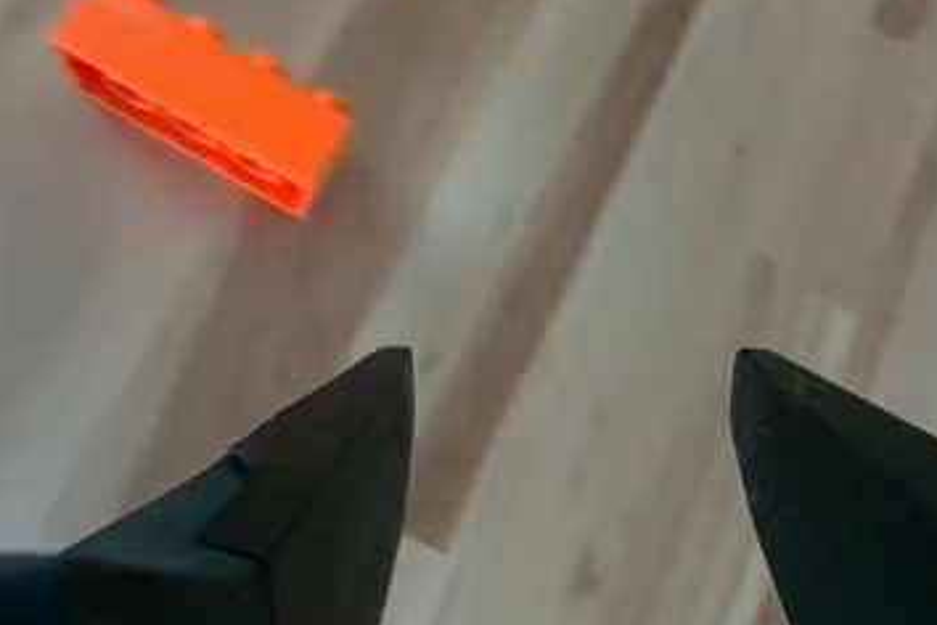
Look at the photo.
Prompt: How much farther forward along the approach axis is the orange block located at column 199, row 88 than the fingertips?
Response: 3.6in.

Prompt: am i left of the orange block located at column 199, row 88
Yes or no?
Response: No

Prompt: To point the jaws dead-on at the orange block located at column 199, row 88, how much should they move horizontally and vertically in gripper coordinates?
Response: Left by 3.1in, up by 0.9in.

